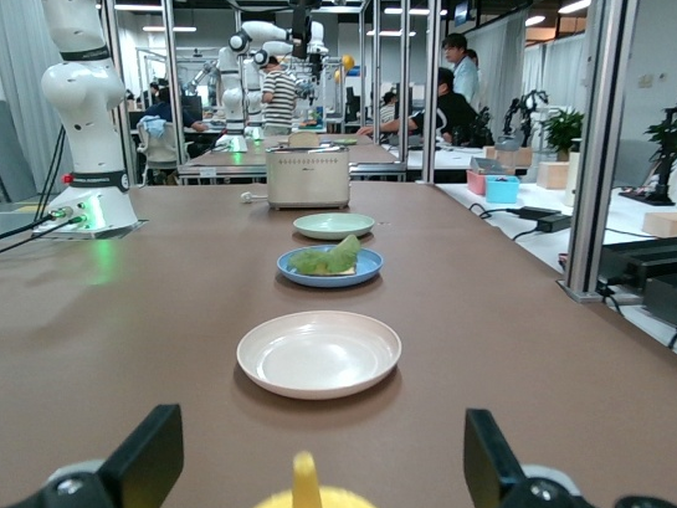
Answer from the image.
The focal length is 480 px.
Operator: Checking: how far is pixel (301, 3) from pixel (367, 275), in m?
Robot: Around 0.663 m
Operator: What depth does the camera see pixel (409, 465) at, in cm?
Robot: Around 42.8 cm
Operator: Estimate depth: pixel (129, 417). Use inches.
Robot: Around 19.7 in
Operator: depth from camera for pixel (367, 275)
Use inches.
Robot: Around 33.1 in
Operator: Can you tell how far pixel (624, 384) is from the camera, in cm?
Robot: Around 54.1 cm
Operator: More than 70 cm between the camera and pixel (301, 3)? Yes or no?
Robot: Yes
